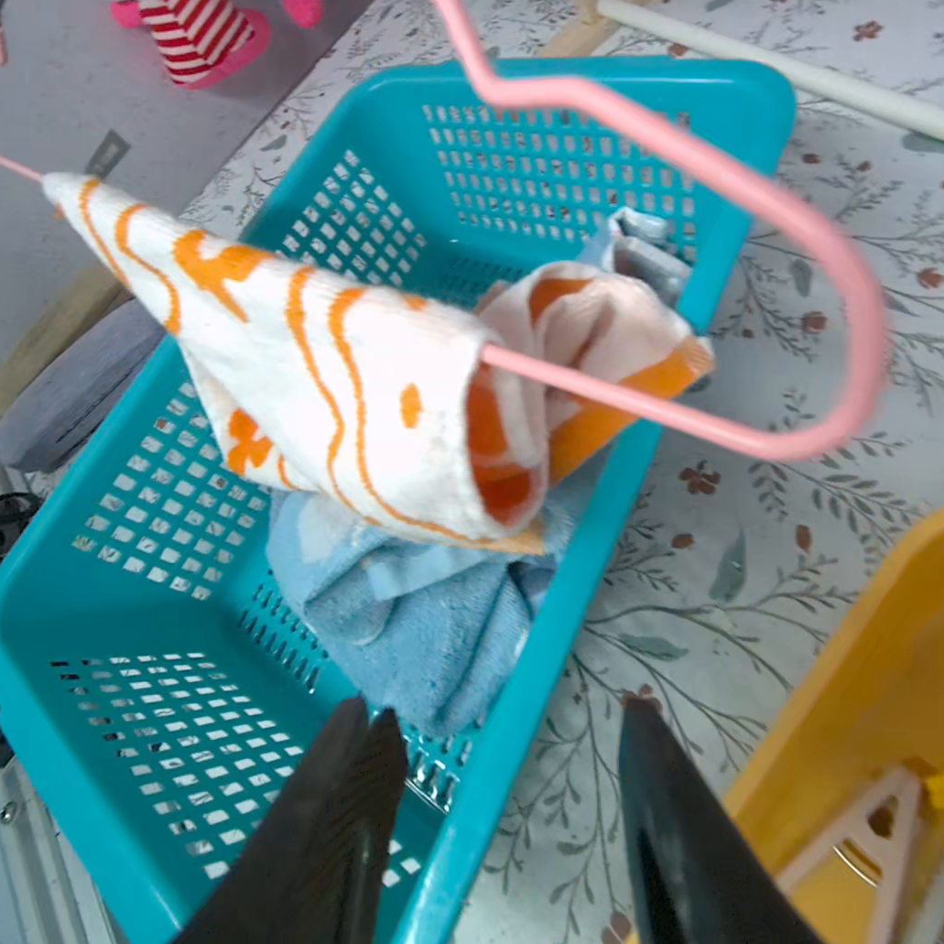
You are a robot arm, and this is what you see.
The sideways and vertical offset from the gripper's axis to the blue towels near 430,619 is 2.9 centimetres to the left and 11.3 centimetres down.
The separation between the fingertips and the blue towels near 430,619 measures 17.7 centimetres.
